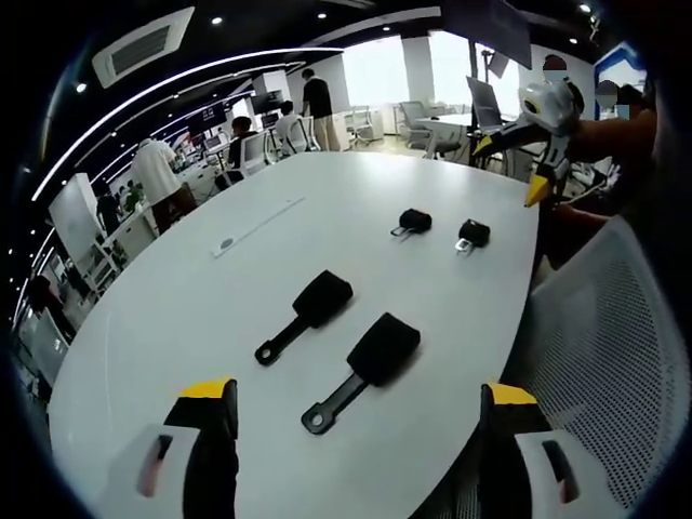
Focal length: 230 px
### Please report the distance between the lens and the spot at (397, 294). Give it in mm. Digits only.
306

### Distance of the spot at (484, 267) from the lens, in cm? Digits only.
31.7

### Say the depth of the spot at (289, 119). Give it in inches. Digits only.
93.2

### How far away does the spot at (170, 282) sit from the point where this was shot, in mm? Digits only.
403

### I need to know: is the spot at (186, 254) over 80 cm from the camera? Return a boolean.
false

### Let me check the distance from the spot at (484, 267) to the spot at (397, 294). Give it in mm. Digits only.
150

